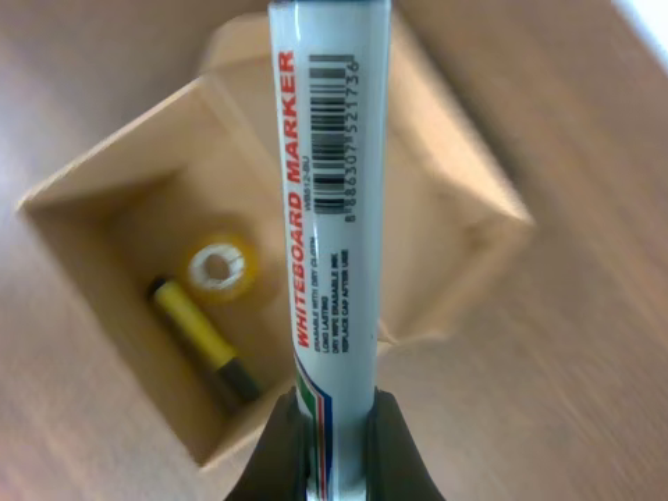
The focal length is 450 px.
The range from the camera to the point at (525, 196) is 0.37 m.
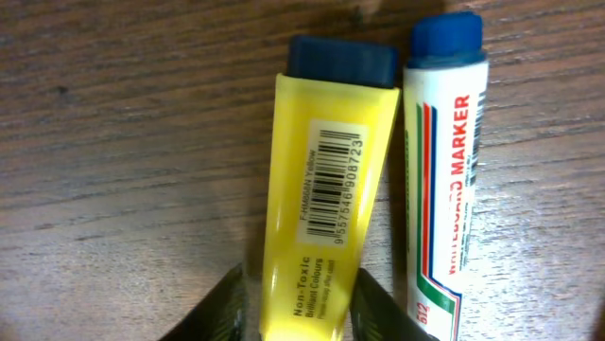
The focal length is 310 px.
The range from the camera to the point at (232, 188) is 0.09 m.
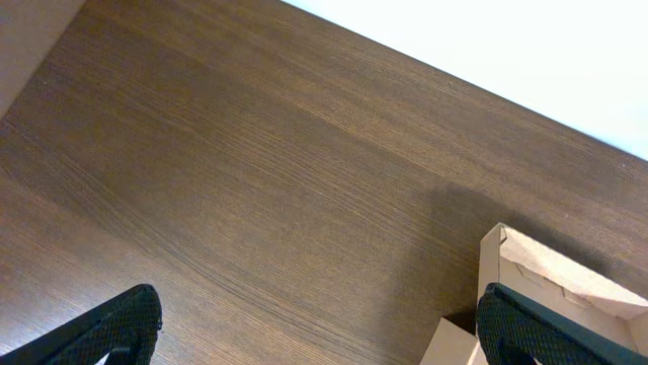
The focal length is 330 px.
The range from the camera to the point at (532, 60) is 0.40 m.
